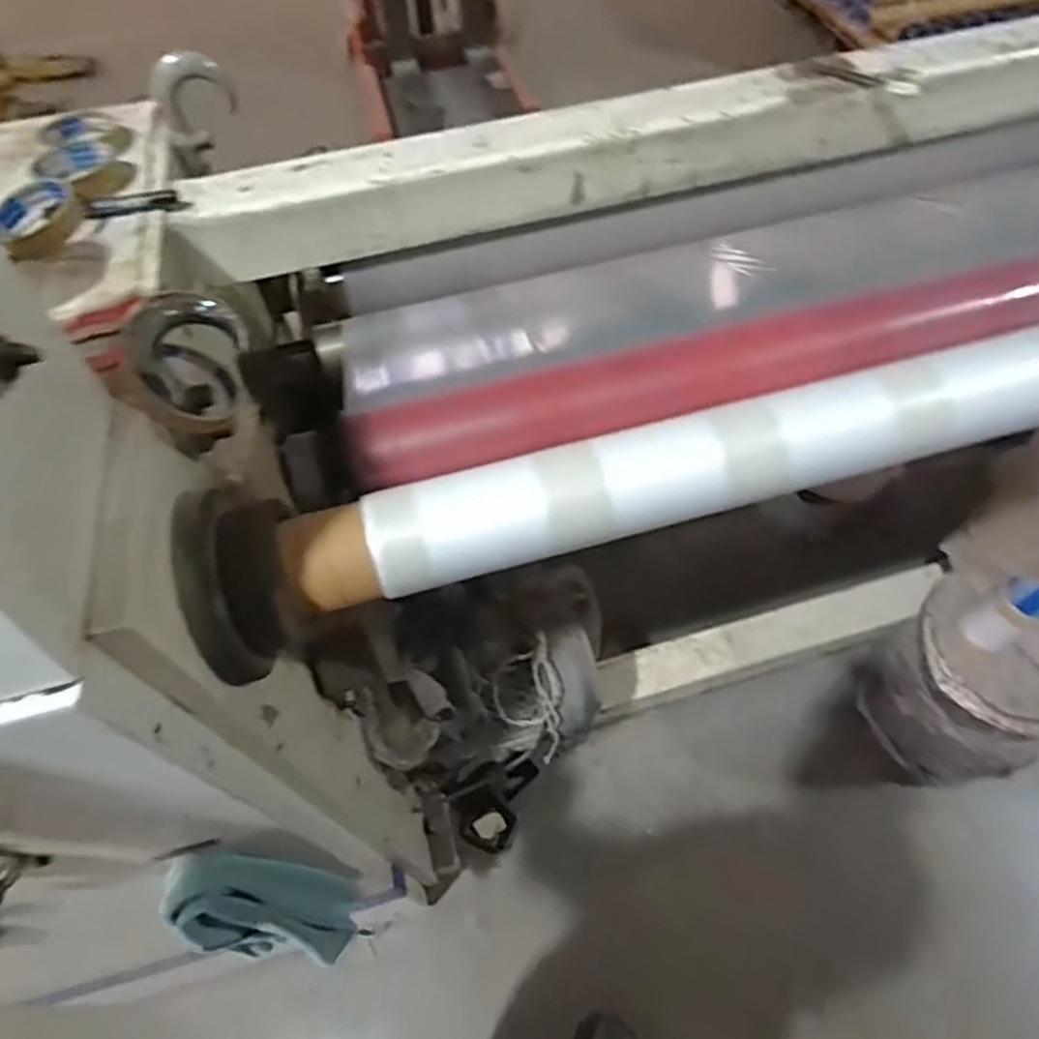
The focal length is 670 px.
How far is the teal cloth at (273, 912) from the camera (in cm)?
75.4
